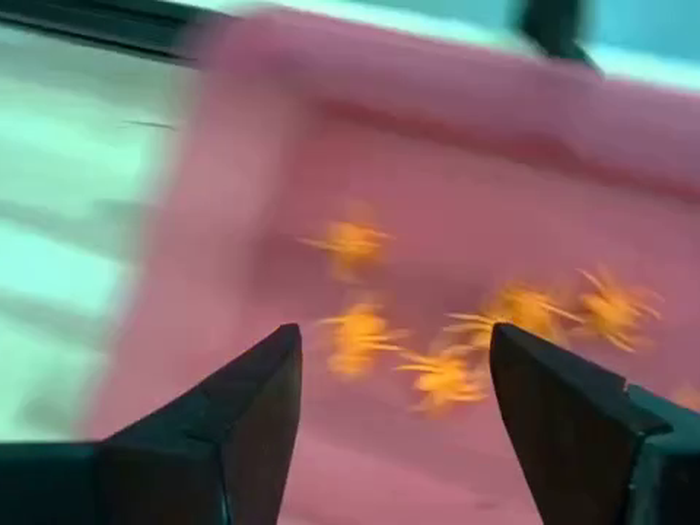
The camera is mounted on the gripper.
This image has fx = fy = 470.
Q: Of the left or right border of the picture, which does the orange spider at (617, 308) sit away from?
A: left
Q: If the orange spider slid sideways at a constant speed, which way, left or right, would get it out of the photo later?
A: left
